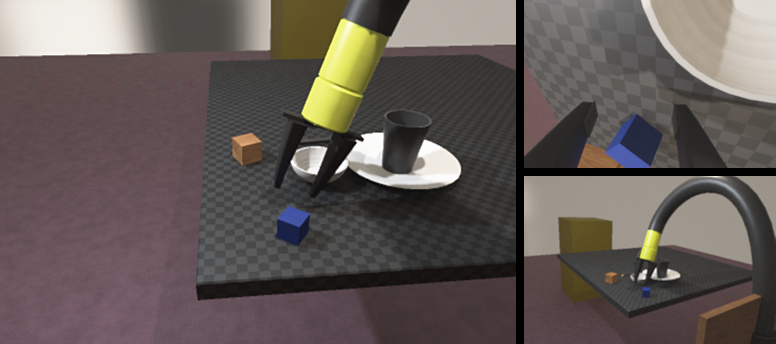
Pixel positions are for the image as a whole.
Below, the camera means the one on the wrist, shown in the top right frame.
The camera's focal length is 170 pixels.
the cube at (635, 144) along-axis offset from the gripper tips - 0.9cm.
